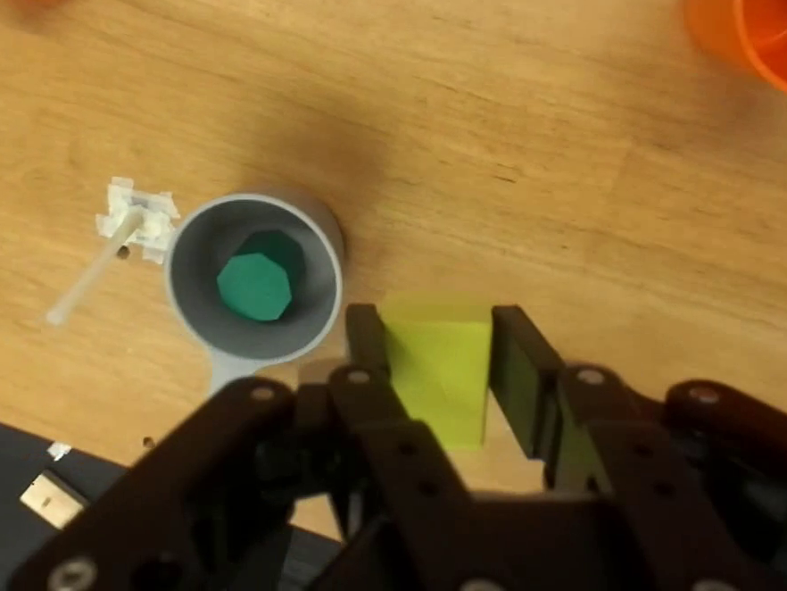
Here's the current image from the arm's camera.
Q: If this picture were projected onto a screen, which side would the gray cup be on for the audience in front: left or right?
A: left
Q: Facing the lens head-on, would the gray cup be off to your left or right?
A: right
